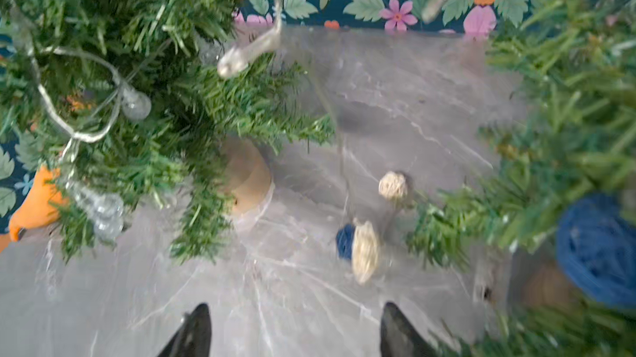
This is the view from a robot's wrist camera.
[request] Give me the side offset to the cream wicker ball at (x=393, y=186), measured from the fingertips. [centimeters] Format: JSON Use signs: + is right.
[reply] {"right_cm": 12.0}
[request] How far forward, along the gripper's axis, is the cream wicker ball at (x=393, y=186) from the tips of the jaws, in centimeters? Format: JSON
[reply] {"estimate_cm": 22.5}
